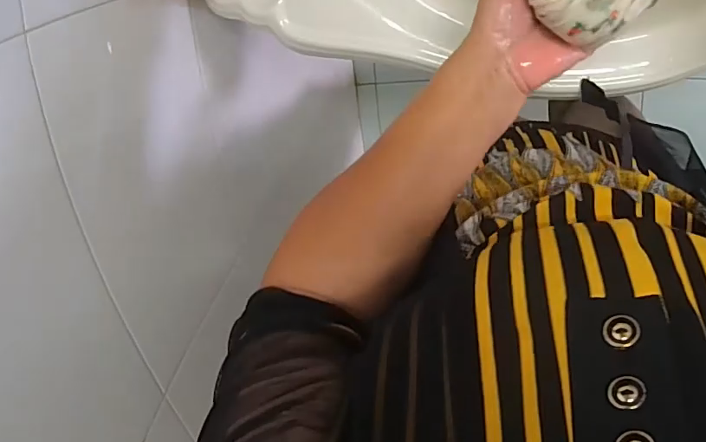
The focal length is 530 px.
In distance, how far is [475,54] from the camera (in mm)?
325

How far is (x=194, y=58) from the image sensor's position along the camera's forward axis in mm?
540

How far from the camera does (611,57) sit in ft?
1.456

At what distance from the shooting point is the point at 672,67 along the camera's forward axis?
431 millimetres

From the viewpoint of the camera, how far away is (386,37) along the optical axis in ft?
1.634

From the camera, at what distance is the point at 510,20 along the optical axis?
1.033ft

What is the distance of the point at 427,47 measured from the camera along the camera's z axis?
1.649 ft
